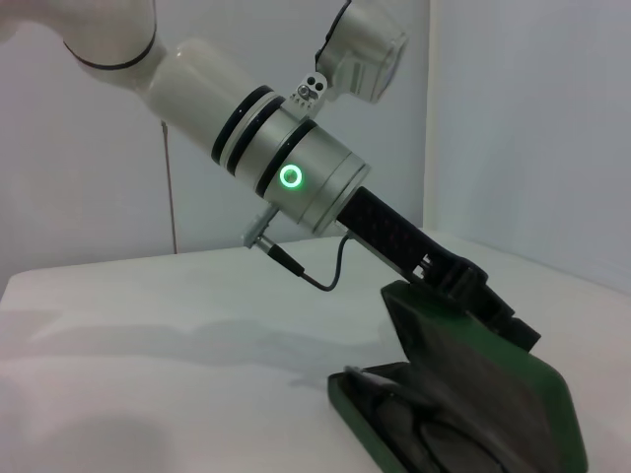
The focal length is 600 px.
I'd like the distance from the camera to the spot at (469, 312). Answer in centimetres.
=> 37.1 centimetres.
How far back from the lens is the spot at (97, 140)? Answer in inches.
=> 28.5 inches.
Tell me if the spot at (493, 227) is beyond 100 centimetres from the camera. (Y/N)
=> N.
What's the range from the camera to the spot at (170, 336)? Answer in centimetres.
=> 53.1 centimetres.
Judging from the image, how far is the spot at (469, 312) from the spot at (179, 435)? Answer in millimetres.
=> 198 millimetres.
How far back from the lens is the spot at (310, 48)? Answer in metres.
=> 0.799 metres.
